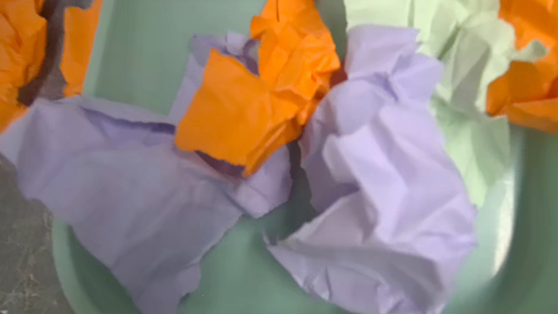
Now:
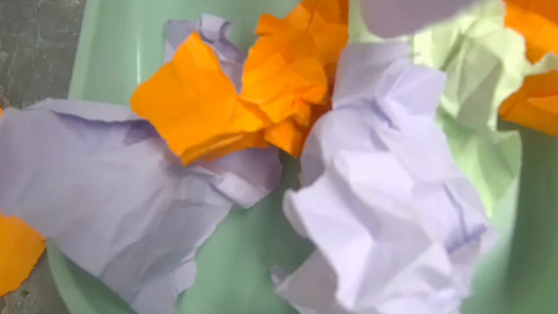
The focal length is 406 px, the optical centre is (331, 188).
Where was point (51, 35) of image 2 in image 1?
out of view
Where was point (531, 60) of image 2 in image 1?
moved
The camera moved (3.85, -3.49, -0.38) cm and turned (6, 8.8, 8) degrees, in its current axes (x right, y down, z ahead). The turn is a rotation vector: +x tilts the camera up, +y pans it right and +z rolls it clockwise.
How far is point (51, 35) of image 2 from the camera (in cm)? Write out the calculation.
Same point in image 1: out of view, so can't triangulate
Estimated depth ≈ 17.0 cm
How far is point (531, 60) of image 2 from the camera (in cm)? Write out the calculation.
Same point in image 1: it moved, so can't triangulate
Estimated depth ≈ 10.4 cm
